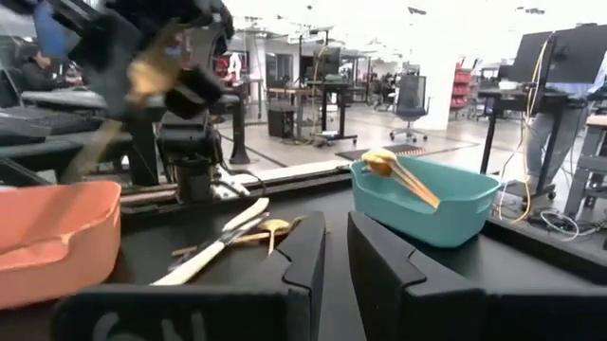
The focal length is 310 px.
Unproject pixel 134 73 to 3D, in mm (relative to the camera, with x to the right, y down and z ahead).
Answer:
(-139, -79, 244)

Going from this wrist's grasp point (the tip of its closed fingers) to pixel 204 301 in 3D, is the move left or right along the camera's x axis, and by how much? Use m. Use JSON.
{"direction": "left", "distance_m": 0.022}

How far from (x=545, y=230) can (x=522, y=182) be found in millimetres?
601

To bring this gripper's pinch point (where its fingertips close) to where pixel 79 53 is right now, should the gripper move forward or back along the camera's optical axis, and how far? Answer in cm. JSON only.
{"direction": "forward", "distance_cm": 13.2}

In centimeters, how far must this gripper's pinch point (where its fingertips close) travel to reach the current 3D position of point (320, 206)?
44.9

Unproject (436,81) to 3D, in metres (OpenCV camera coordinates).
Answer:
(2.052, -1.425, 4.868)

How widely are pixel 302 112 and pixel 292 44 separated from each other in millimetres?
1102

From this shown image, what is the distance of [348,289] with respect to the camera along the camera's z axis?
337mm

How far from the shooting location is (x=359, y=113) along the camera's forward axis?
5.399m

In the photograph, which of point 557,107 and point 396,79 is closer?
point 557,107

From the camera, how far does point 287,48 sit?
462.2 cm

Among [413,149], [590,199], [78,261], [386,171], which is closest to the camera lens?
[78,261]

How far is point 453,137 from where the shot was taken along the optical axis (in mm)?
4574

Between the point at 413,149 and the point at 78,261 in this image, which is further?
the point at 413,149

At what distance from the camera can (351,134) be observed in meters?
4.527

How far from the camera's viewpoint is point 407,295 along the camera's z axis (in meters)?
0.058

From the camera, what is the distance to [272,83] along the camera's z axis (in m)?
4.646

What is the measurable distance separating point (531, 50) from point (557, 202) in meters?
1.250

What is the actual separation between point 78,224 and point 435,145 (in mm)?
4283

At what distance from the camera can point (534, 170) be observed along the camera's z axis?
262.1 cm

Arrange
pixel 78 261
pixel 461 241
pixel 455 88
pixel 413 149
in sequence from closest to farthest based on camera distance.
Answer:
pixel 78 261 → pixel 461 241 → pixel 413 149 → pixel 455 88

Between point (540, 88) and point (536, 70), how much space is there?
151 mm

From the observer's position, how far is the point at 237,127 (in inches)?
142.09

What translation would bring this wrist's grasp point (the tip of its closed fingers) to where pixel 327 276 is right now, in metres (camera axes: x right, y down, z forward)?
(0.013, 0.104, 0.251)

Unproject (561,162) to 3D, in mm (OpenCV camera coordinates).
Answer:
(2065, -73, 2478)

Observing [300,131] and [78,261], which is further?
[300,131]

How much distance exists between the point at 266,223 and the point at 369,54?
4.944m
